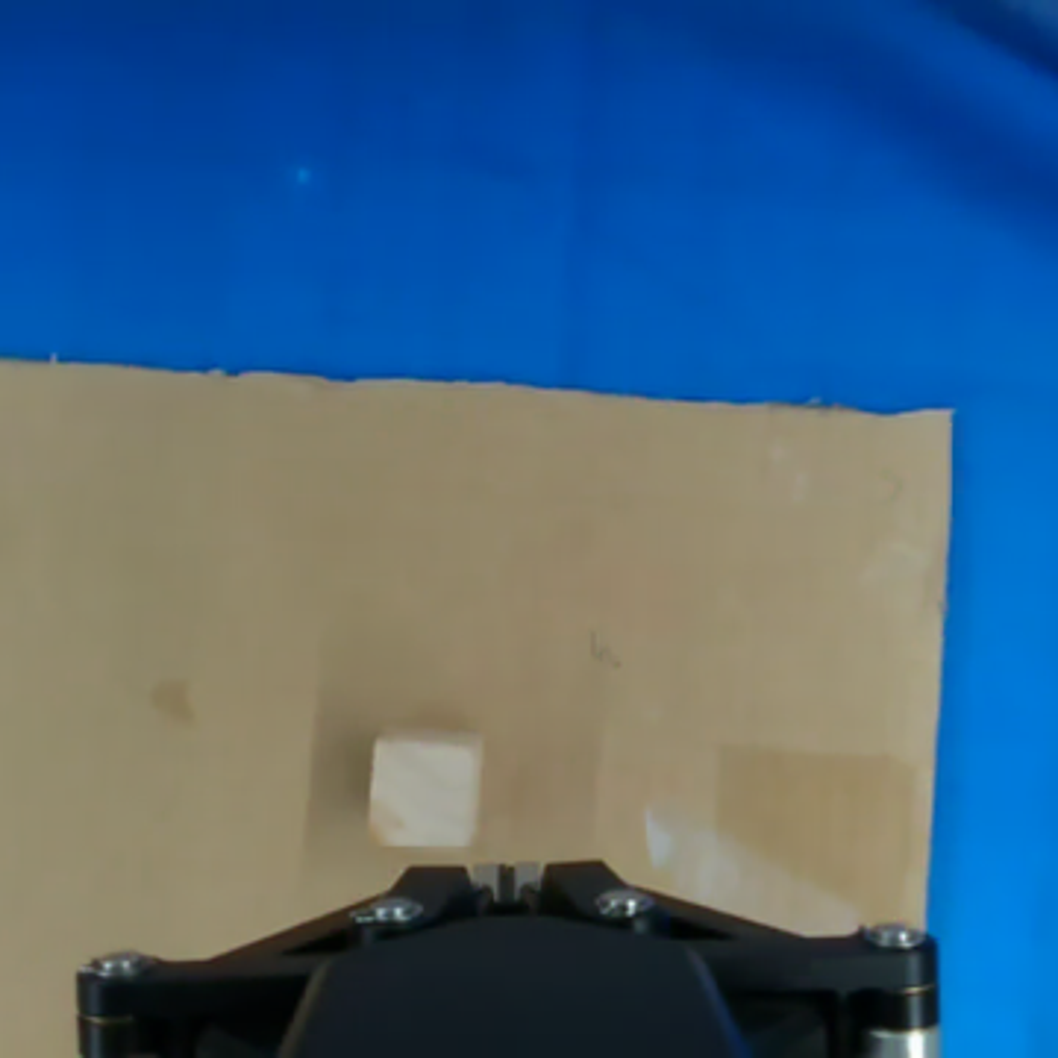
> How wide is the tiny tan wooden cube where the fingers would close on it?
3 centimetres
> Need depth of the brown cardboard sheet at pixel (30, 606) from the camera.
43 centimetres
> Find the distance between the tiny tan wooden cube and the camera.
39 centimetres
